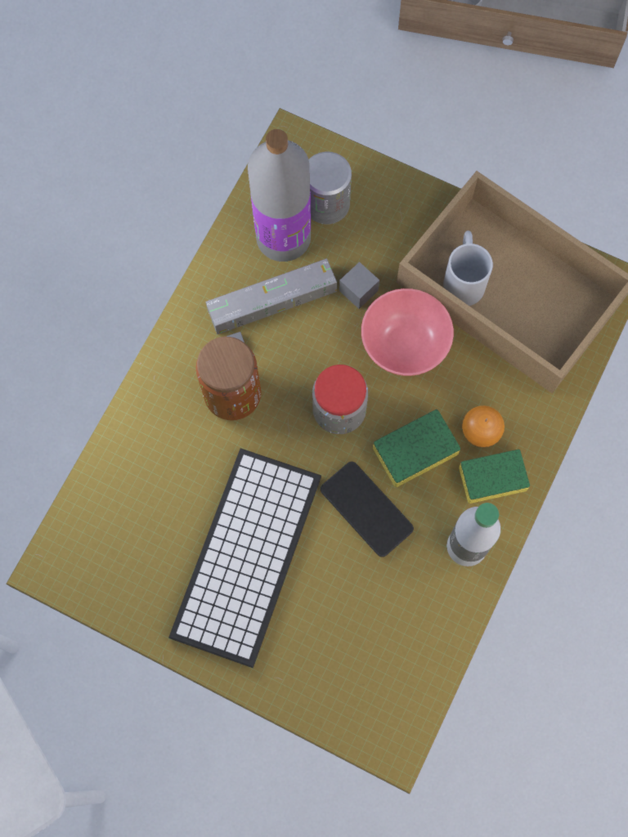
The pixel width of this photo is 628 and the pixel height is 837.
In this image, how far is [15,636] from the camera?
106.74 inches

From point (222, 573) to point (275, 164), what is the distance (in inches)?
23.30

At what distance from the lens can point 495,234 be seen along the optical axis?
194.3 centimetres

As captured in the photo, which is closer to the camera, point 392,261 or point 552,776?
point 392,261

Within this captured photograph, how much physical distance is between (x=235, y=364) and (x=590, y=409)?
1.358 metres

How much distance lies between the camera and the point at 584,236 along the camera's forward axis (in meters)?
2.979

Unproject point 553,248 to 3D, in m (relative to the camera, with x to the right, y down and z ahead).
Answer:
(0.379, -0.268, 1.916)

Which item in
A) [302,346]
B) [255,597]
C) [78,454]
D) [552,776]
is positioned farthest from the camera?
[78,454]

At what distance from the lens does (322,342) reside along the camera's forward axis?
1896 millimetres

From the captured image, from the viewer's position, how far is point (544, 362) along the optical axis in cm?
180.5

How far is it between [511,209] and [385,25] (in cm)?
143.1

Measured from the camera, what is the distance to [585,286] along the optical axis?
1.917 metres

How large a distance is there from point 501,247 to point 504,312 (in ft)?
0.366

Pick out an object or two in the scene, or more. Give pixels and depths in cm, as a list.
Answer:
- sponge (416,448): 181.2 cm
- bottle (280,197): 172.0 cm

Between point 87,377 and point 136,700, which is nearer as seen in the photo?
point 136,700

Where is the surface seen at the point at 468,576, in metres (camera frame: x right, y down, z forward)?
(0.229, 0.233, 1.791)

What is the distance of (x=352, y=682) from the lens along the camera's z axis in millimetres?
1748

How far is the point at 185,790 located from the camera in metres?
2.616
